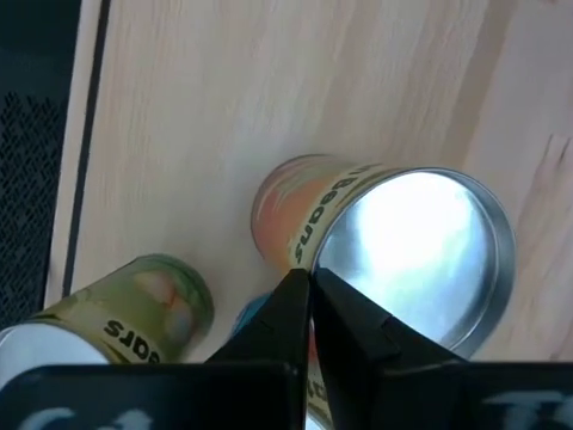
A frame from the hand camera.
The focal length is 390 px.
what depth is the spot at column 374, row 20 at
[meters]
=> 0.20
how far away is the spot at column 485, row 110 from the spot at column 374, row 20
[meters]
=> 0.10
Depth-wise, which is further back, the spot at column 166, row 341 or the spot at column 364, row 59?
=> spot at column 364, row 59
How far back from the lens is the spot at column 445, row 265? [meters]
=> 0.13
Which has the lower depth value, the spot at column 93, row 124 or the spot at column 252, row 374?
=> spot at column 252, row 374
The spot at column 252, row 374 from the spot at column 93, row 124, distance? [meters]
=> 0.23
From where this photo was taken, how far away is the spot at column 485, row 110? [meters]
=> 0.24
